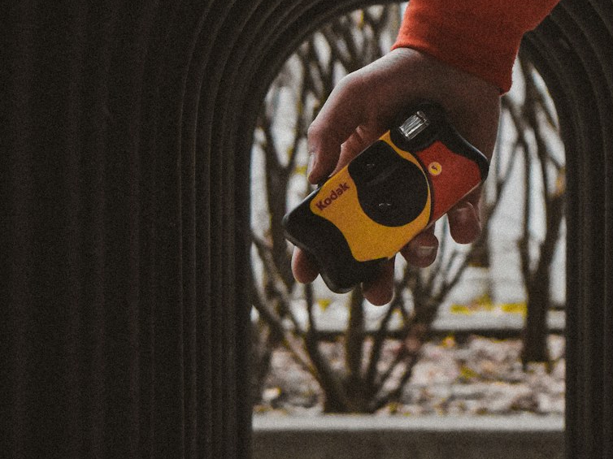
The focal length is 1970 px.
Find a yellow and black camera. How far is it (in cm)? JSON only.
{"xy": [386, 197], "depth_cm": 109.9}
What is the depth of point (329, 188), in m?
1.104
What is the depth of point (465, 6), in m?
1.078
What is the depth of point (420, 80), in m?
1.099
